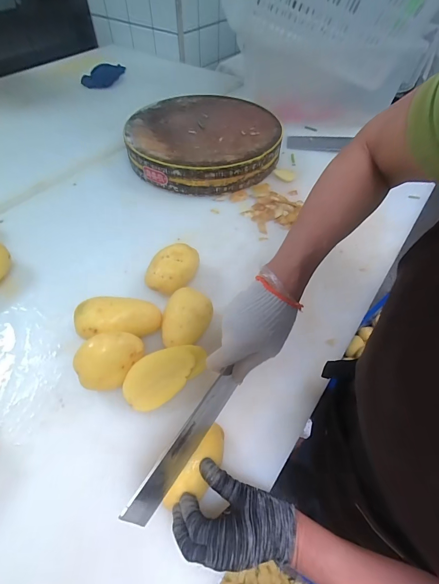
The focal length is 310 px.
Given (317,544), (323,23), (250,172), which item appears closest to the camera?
(317,544)

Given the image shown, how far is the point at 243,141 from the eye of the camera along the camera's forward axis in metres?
0.841

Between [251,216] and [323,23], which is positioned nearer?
[251,216]

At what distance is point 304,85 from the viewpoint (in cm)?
106.3

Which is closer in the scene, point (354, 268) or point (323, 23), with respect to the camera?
point (354, 268)

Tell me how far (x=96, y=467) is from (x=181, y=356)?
0.600 feet

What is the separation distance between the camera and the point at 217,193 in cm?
80.6

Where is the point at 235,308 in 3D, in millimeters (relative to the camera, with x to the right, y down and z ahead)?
(19, 19, 363)

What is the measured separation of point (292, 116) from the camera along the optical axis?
3.798 feet

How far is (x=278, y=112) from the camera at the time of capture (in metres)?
1.134

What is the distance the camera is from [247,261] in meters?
0.655

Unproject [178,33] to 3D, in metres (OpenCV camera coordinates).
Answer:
(-0.188, -1.195, 1.409)

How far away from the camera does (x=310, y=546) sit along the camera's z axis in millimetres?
310

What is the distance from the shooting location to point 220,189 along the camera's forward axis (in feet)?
2.619

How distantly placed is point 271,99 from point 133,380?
3.534ft

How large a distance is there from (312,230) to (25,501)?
0.489 meters

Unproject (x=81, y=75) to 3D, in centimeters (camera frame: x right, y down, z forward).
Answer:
(-54.6, -85.7, 120.4)

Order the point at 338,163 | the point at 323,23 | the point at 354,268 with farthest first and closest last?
1. the point at 323,23
2. the point at 354,268
3. the point at 338,163

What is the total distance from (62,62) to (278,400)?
134.1cm

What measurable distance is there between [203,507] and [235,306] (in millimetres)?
245

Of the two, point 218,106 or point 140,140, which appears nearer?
point 140,140

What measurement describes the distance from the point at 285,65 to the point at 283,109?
0.157 meters

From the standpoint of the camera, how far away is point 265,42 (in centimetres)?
89.4
